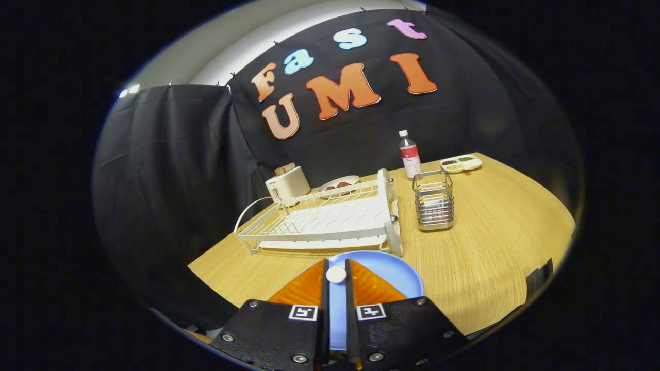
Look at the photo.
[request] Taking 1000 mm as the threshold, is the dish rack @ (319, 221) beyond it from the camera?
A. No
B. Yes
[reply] A
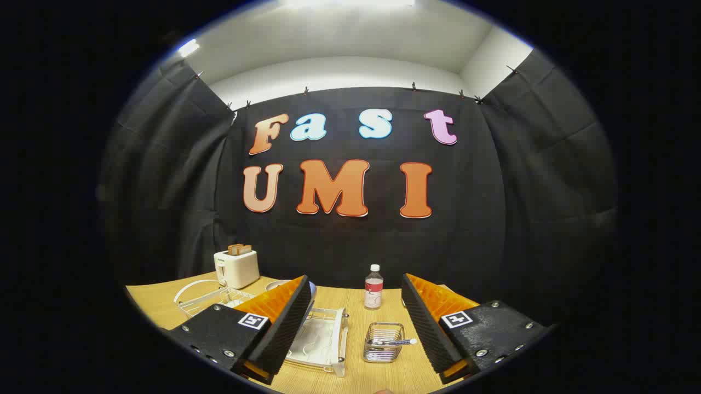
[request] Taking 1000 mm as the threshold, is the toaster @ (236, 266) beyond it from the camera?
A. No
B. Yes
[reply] A
